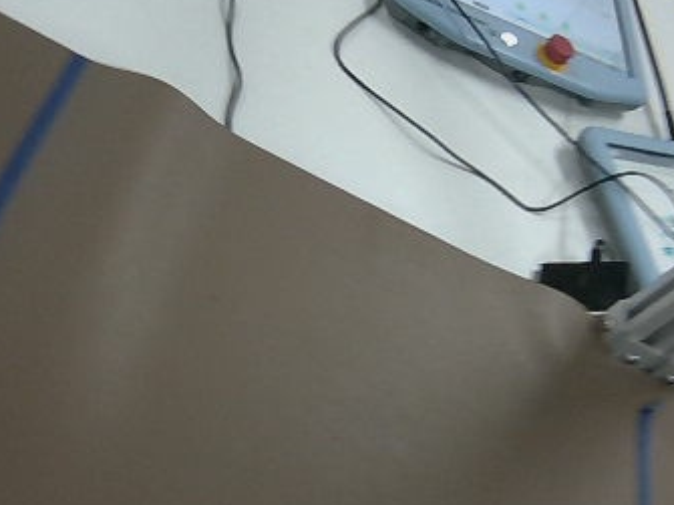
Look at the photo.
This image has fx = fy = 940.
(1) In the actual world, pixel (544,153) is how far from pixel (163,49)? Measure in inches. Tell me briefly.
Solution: As the crow flies, pixel (544,153) to pixel (163,49) is 14.4 in.
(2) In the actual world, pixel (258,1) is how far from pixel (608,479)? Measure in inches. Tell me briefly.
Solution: As the crow flies, pixel (258,1) to pixel (608,479) is 19.4 in.
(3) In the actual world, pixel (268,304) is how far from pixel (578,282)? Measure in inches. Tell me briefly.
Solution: As the crow flies, pixel (268,304) to pixel (578,282) is 13.1 in.
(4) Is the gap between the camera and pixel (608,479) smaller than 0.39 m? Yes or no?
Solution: No.
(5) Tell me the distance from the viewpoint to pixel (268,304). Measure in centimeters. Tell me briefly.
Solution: Pixel (268,304) lies at roughly 51.0 cm from the camera.
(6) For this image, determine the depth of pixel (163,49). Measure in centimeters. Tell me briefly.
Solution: Seen from the camera, pixel (163,49) lies at a depth of 72.7 cm.
